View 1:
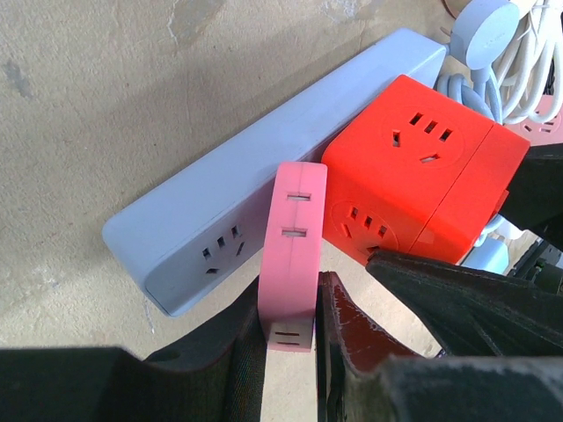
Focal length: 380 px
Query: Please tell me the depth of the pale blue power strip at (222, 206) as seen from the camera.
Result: Roughly 0.127 m.
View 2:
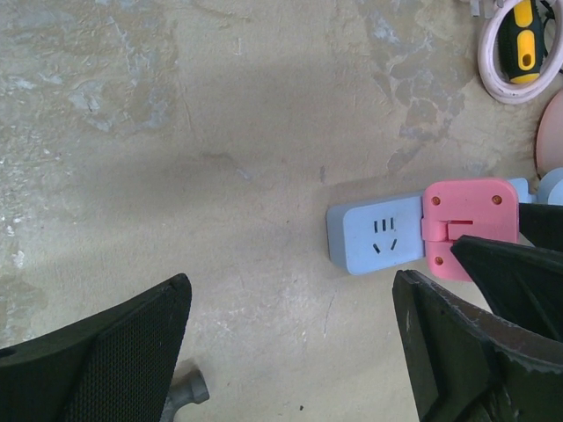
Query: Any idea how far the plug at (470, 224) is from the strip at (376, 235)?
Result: Roughly 0.058 m.
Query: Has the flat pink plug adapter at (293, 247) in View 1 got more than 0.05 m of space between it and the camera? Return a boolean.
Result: true
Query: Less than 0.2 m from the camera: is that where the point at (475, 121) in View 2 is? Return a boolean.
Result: false
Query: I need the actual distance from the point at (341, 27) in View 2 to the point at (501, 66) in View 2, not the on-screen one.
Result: Around 0.150 m.
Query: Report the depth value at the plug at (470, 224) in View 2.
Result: It's 0.224 m away.
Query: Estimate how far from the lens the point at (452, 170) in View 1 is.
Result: Depth: 0.125 m.
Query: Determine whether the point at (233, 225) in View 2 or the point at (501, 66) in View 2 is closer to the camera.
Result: Looks like the point at (233, 225) in View 2.
